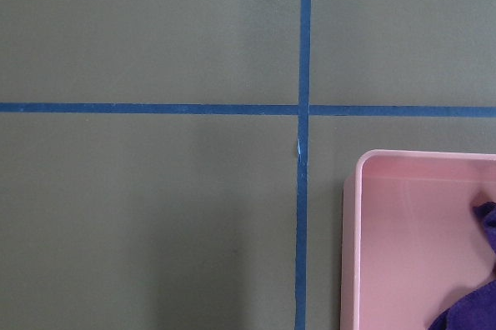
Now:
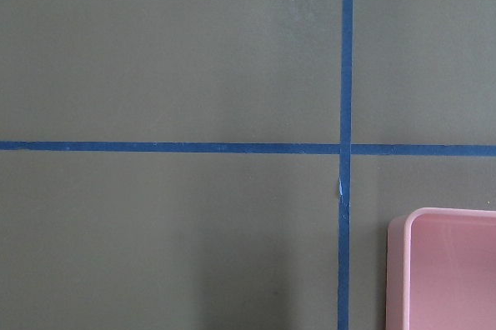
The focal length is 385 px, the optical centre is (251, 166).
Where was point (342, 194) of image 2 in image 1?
[300, 153]
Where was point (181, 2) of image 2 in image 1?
out of view
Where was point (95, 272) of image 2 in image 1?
[49, 236]
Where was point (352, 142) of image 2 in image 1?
[310, 103]
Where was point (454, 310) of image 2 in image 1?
[406, 262]
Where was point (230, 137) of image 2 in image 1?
[190, 98]
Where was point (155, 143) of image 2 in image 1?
[113, 104]
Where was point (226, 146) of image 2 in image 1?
[186, 107]
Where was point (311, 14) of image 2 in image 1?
out of view
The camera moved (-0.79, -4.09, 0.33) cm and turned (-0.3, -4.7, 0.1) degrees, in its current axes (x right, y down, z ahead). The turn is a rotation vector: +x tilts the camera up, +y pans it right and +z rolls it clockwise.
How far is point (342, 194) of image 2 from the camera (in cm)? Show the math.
Match in image 1: (300, 153)
Lens distortion: small
With the camera's turn undone = (300, 153) rotated by (0.3, 4.7, -0.1) degrees = (332, 151)
Disparity in y = 151 - 194 = -43 px
Pixels from centre = 151 - 166 = -15 px
Depth = (focal length * move down - pixels from centre * move ahead) / disparity = (385 * (-4.09) - (-15) * 0.33) / (-43) = (-1574.65 - (-4.95)) / (-43) = -1569.7 / (-43) = 36.5 cm
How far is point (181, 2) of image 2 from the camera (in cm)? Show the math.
Match in image 1: out of view, so can't triangulate
Estimated depth ≈ 40.9 cm
